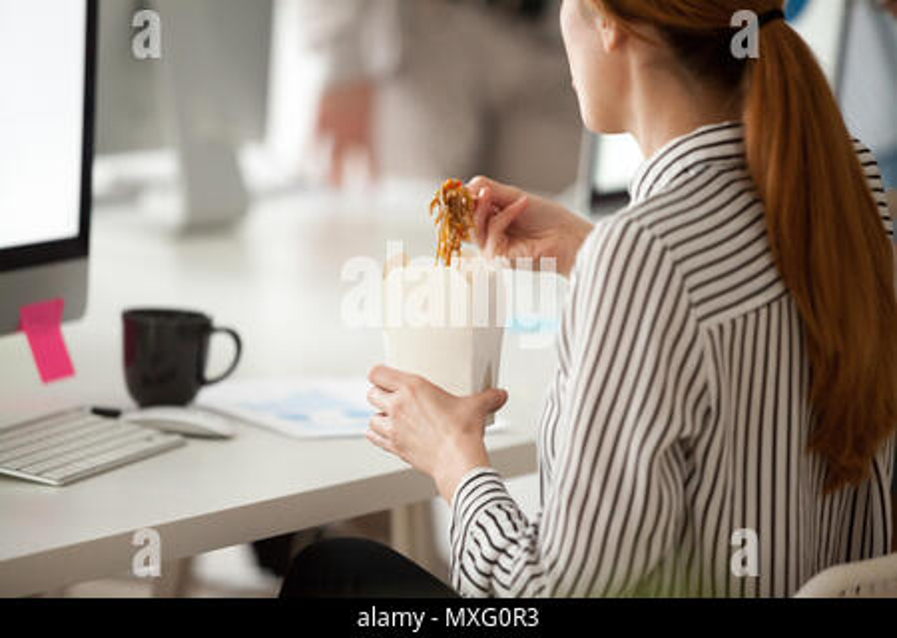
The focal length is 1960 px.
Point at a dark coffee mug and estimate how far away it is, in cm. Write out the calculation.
Location: (170, 355)
Edge pixels: (124, 363), (240, 341)
Apparent span = sqrt((240 - 124)^2 + (363 - 341)^2) = 118 px
Physical span: about 11.0 cm
Depth = focal length * physical span / apparent span = 1960 * 11.0 / 118 = 182.7 cm
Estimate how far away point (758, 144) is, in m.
1.429
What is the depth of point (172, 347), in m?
1.823
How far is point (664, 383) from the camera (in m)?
1.373
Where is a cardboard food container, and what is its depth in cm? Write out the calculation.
Location: (445, 321)
Edge pixels: (403, 256), (493, 419)
Apparent span = sqrt((493 - 403)^2 + (419 - 256)^2) = 186 px
Physical span: about 15.1 cm
Depth = focal length * physical span / apparent span = 1960 * 15.1 / 186 = 159.1 cm
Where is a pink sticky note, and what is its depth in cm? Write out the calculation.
Location: (46, 339)
Edge pixels: (38, 302), (56, 379)
Apparent span = sqrt((56 - 38)^2 + (379 - 302)^2) = 79 px
Physical span: about 7.7 cm
Depth = focal length * physical span / apparent span = 1960 * 7.7 / 79 = 191.0 cm
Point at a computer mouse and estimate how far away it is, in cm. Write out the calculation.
Location: (182, 421)
Edge pixels: (122, 415), (234, 429)
Apparent span = sqrt((234 - 122)^2 + (429 - 415)^2) = 113 px
Physical span: about 10.1 cm
Depth = focal length * physical span / apparent span = 1960 * 10.1 / 113 = 175.2 cm
